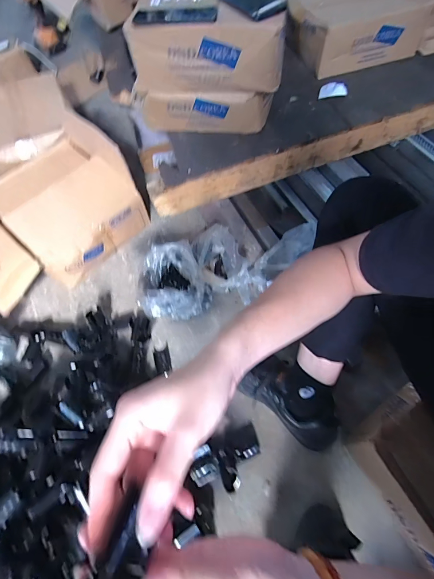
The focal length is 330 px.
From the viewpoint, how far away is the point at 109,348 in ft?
2.375

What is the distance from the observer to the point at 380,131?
830 mm

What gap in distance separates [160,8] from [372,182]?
1.882 feet

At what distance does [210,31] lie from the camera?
23.11 inches

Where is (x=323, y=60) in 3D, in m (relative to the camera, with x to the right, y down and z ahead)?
(0.300, -0.644, 0.832)

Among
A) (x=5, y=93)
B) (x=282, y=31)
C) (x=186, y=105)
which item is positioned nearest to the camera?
(x=282, y=31)

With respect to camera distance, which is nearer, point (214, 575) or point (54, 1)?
point (214, 575)

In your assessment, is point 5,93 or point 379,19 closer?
point 379,19

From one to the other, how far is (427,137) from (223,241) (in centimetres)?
70.8

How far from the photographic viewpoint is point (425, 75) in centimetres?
86.7

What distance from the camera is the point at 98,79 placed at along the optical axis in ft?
4.002

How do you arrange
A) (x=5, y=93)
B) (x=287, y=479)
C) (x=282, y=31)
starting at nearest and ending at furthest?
(x=282, y=31) < (x=287, y=479) < (x=5, y=93)

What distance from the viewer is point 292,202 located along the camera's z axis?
0.877m

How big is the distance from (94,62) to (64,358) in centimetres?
109.5

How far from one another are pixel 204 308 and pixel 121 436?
1.750 feet

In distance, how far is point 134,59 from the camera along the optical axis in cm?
63.4

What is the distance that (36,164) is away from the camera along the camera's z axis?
2.777 feet

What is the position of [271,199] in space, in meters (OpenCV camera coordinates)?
(0.153, -0.257, 0.879)

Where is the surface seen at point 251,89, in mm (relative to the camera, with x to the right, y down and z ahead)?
(75, -440, 661)

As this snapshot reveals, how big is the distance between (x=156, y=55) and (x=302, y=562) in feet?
2.616

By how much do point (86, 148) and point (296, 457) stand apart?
90.3 cm

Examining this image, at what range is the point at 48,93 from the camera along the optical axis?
3.246 feet

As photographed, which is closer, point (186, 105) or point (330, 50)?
point (186, 105)
